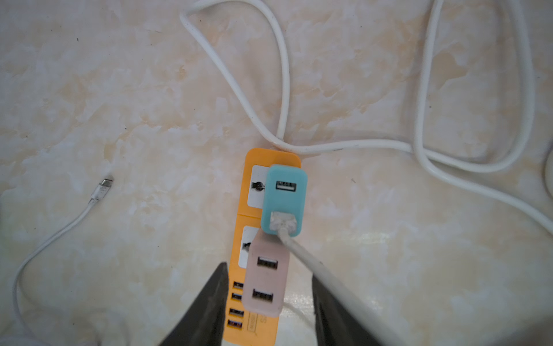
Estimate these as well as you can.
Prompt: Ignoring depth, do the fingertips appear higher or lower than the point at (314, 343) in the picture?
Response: In the picture, the fingertips appear higher than the point at (314, 343).

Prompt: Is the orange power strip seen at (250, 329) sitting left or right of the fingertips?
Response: Hmm, left.

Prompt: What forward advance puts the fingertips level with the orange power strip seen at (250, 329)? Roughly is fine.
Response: Roughly 0.02 m ahead of the tips.

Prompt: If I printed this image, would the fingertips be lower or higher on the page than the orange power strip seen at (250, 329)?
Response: In the image, the fingertips appear higher than the orange power strip seen at (250, 329).

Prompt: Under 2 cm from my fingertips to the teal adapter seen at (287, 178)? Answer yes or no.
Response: no

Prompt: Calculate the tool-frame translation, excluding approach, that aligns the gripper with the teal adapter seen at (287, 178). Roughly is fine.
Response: Move 0.01 m to the right and 0.03 m up.

